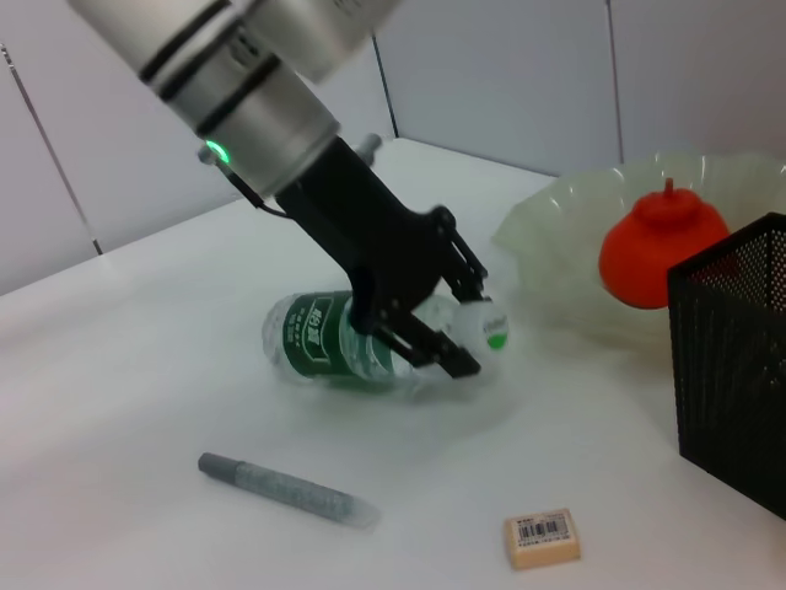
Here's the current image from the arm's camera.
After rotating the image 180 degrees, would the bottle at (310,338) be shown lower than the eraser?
yes
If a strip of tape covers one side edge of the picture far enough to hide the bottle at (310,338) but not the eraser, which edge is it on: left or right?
left
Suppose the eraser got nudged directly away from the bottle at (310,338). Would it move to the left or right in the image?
right
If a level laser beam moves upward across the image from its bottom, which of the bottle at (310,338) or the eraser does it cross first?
the eraser
